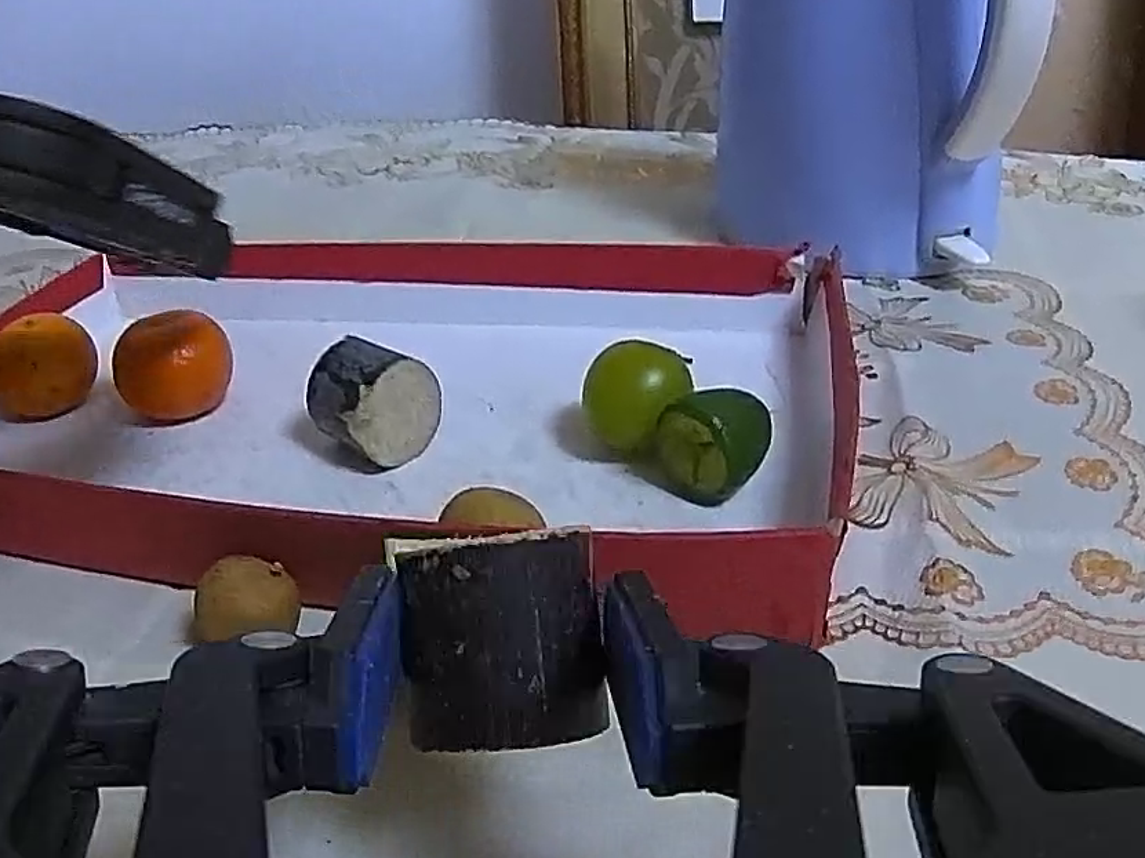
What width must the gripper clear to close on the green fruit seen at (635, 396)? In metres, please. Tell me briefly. roughly 0.036 m
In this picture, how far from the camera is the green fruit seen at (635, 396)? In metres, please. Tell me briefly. Close to 0.313 m.
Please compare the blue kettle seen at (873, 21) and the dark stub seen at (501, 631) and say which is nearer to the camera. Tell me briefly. Going with the dark stub.
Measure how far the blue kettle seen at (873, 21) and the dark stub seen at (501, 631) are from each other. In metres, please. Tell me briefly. approx 0.384 m
